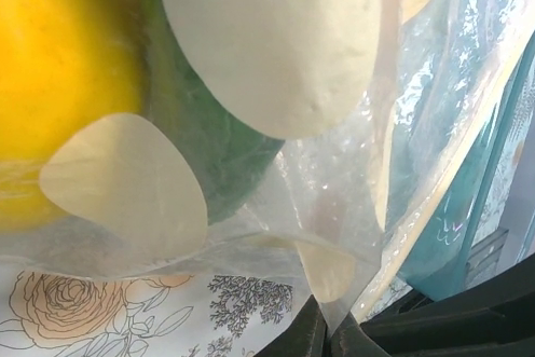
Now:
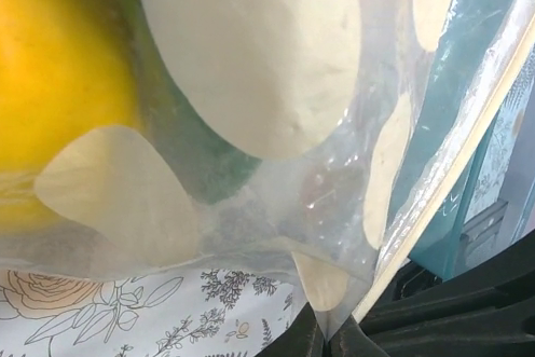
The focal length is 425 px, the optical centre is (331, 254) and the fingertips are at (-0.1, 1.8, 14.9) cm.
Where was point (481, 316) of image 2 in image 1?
[482, 351]
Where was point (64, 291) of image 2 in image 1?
[78, 321]
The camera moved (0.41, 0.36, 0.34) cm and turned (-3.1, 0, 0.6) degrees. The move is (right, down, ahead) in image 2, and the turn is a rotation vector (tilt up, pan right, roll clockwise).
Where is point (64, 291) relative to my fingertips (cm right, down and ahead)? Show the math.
Match in image 1: (78, 321)
Lens distortion: small, but there's too little parallax to triangulate reliably
Depth: about 14.8 cm
Right of the camera = (x - centre x) * depth / focal length = (64 - 331) * 14.8 / 425 = -9.3 cm
Down from the camera = (y - centre y) * depth / focal length = (291 - 254) * 14.8 / 425 = 1.3 cm
From the fingertips = (right, down, depth) - fingertips = (-9.3, 1.3, 14.8) - (-0.1, 1.8, 14.9) = (-9.2, -0.5, -0.1) cm
Is that point where the fingertips would close? no
